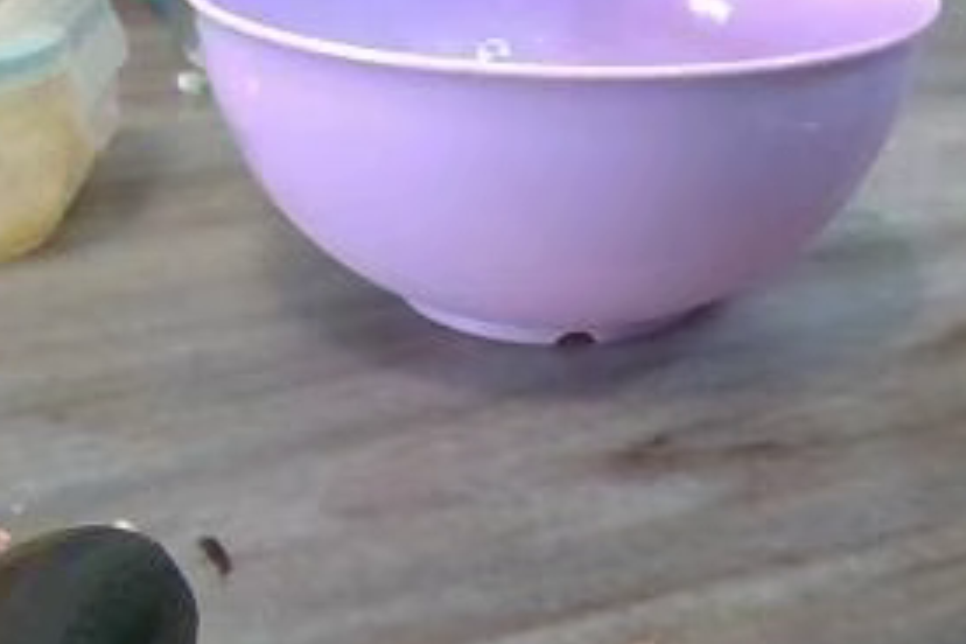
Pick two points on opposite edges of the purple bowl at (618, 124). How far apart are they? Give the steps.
Actual size: about 11.6 cm
Opposite edges: (225, 124), (894, 124)
Size in pixels = 894 - 225 = 669 px
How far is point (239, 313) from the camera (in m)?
0.28
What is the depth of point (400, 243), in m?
0.24
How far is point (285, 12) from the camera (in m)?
0.29
